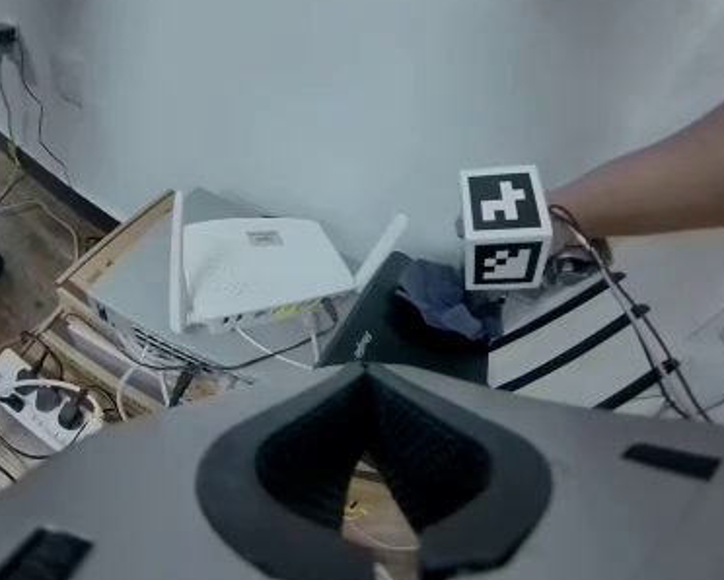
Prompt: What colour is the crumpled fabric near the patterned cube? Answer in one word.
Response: Blue

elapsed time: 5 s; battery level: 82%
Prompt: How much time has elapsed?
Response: 5 seconds

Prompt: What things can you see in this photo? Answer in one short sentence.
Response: I can see a router with antennas, a marker cube, crumpled cloth, a power strip, cables, boxes and part of someone's arm.

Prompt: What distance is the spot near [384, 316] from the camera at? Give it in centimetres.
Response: about 31.6 cm

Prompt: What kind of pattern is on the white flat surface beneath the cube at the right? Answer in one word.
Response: Stripes

